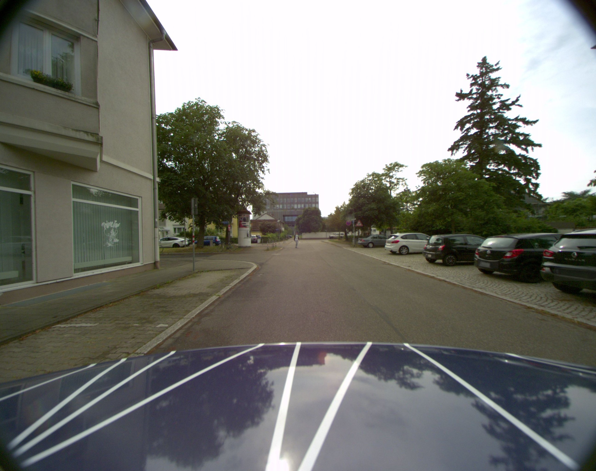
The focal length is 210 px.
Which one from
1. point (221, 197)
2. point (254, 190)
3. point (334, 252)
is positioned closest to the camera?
point (334, 252)

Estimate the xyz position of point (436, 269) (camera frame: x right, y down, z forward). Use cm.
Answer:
(626, 144, 950)

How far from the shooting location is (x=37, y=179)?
16.4 feet

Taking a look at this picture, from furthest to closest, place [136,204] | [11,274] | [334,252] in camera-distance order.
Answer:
[334,252], [136,204], [11,274]

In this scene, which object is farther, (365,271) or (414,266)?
(414,266)

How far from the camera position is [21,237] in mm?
5018

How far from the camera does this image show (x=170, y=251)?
67.3ft

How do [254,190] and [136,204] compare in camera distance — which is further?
[254,190]

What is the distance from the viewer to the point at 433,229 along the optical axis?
28856mm

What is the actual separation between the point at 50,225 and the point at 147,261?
11.6ft

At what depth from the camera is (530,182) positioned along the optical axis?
3099 cm

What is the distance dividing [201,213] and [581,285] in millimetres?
23125

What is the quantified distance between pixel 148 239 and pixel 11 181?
13.4 feet

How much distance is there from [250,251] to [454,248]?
644 inches

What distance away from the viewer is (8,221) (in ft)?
15.7

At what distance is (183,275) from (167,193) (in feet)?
33.4

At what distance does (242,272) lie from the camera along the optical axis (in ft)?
29.8

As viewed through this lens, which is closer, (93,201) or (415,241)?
(93,201)

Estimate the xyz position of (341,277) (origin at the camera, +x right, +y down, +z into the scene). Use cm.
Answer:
(160, 150, 786)

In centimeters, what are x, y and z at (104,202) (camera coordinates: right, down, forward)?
(-664, -120, 715)

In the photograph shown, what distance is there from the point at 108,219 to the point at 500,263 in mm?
13267

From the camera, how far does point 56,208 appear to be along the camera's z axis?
17.7 ft

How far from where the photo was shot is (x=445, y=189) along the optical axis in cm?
1627
